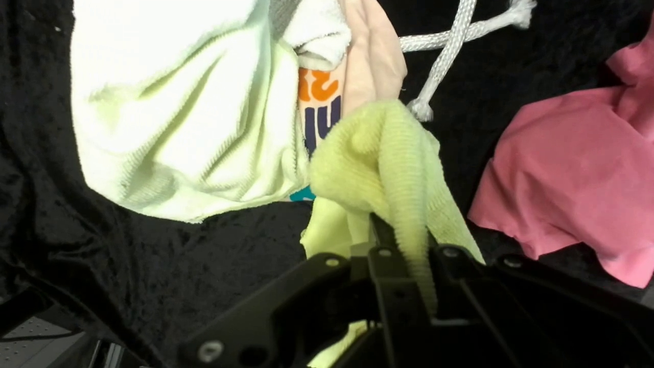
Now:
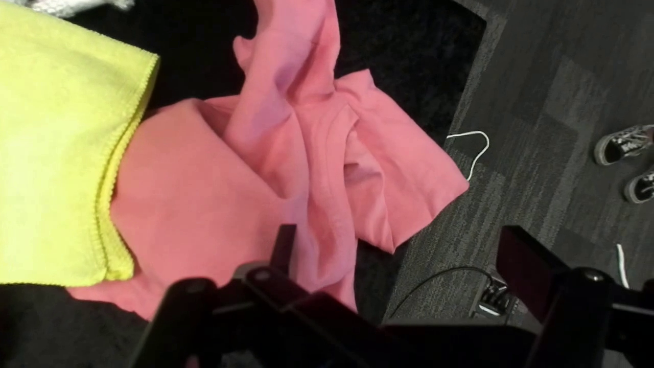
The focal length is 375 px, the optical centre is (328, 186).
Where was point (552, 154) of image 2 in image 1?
out of view
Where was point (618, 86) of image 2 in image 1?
out of view
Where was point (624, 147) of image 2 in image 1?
out of view
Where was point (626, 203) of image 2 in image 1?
out of view
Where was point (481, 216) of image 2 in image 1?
out of view
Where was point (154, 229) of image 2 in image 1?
[578, 196]
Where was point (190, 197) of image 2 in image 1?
[610, 178]
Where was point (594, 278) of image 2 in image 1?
on the gripper
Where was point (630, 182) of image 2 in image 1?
out of view
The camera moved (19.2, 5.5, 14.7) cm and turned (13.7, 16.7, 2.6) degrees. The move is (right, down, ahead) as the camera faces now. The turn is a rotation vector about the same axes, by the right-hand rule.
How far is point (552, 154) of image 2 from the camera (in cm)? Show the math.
In image 1: out of view, so can't triangulate
Estimated depth ≈ 137.7 cm
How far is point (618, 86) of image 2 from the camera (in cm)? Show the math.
In image 1: out of view, so can't triangulate
Estimated depth ≈ 146.2 cm
